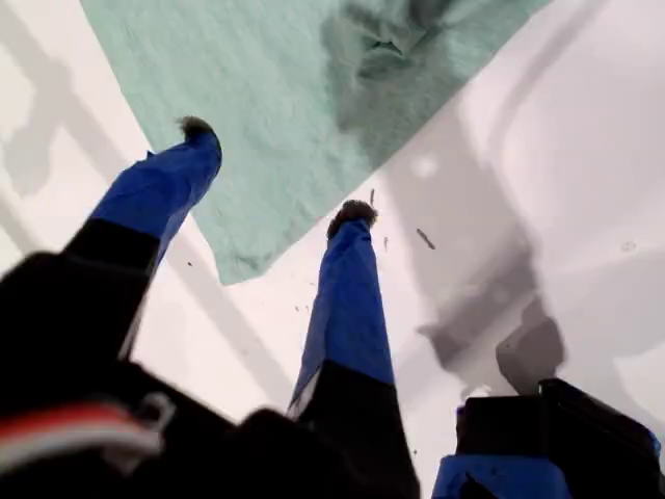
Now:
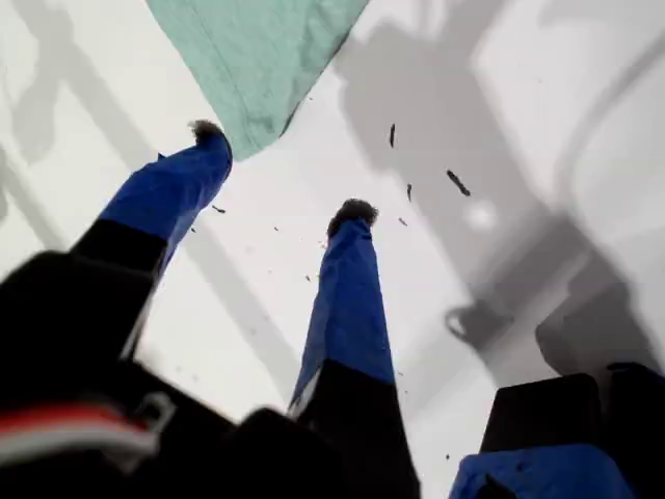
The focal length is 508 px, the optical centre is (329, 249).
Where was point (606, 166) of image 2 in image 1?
[546, 224]
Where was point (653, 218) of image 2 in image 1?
[582, 265]
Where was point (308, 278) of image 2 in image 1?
[296, 308]
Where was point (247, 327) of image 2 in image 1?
[241, 348]
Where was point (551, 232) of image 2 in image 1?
[505, 271]
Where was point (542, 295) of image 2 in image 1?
[499, 321]
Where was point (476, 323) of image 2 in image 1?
[445, 343]
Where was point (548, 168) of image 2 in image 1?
[502, 223]
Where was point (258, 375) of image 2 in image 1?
[250, 389]
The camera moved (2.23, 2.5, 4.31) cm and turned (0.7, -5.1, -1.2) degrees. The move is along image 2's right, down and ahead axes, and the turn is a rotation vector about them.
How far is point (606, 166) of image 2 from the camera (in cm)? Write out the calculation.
Same point in image 1: (546, 224)
Lens distortion: small
Corrected for the turn = (546, 224) rotated by (-0.7, 5.1, 1.2) degrees = (602, 234)
Parallax in y = 234 - 166 = 68 px
Pixels from centre = 234 - 249 = -15 px
Depth = (focal length * move down - pixels from centre * move ahead) / parallax = (508 * 2.5 - (-15) * 4.31) / 68 = (1270 - (-64.65)) / 68 = 1334.65 / 68 = 19.6 cm
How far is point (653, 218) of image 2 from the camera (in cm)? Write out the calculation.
Same point in image 1: (582, 265)
Lens distortion: small
Corrected for the turn = (582, 265) rotated by (-0.7, 5.1, 1.2) degrees = (641, 278)
Parallax in y = 278 - 218 = 60 px
Pixels from centre = 278 - 249 = 29 px
Depth = (focal length * move down - pixels from centre * move ahead) / parallax = (508 * 2.5 - 29 * 4.31) / 60 = (1270 - 124.99) / 60 = 1145.01 / 60 = 19.1 cm
